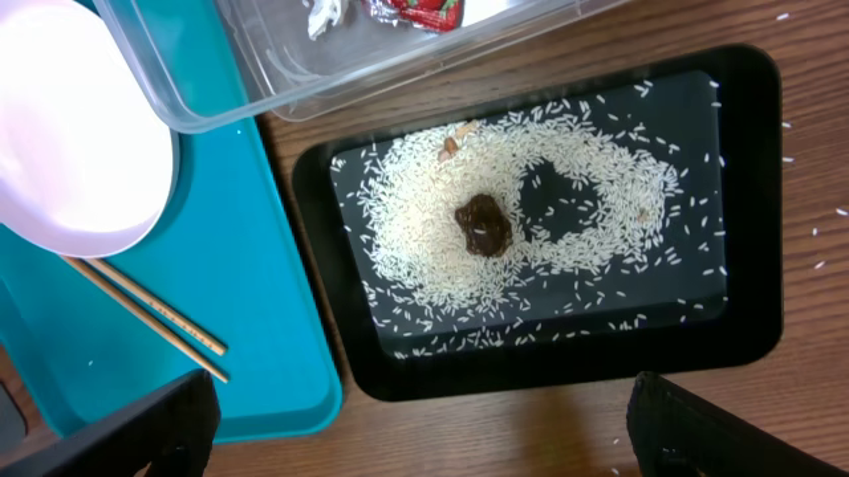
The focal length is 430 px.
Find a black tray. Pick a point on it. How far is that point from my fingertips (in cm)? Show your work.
Where the fingertips would meet: pixel (419, 394), depth: about 9.5 cm
Black tray: pixel (730, 333), depth: about 28.5 cm
Forward = object depth - fingertip depth = 28.5 - 9.5 = 19.0 cm
Right of the fingertips: about 20.7 cm
Down from the fingertips: about 3.0 cm
Straight-line distance = sqrt(forward^2 + right^2 + down^2) = sqrt(19.0^2 + 20.7^2 + 3.0^2) = 28.3 cm
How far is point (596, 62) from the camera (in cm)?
25.6
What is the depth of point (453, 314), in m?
0.319
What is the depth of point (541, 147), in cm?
27.3
